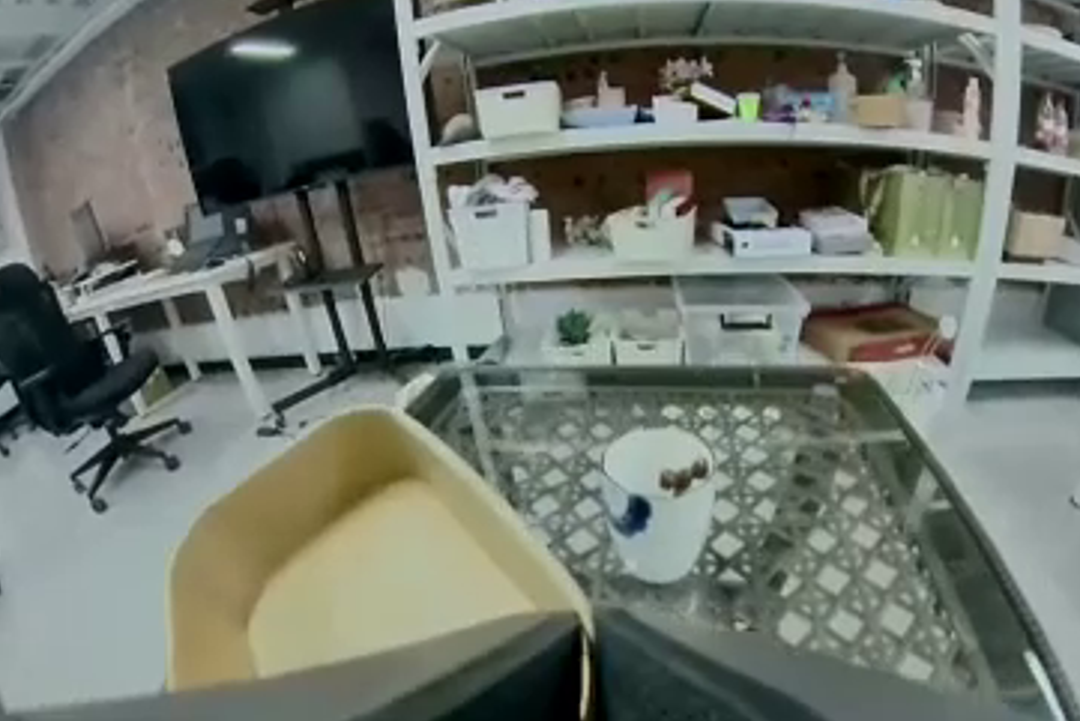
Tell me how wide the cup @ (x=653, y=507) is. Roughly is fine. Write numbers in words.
seven centimetres
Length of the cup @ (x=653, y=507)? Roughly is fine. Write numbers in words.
eleven centimetres
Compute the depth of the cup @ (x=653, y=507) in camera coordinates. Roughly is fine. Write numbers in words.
twenty-seven centimetres
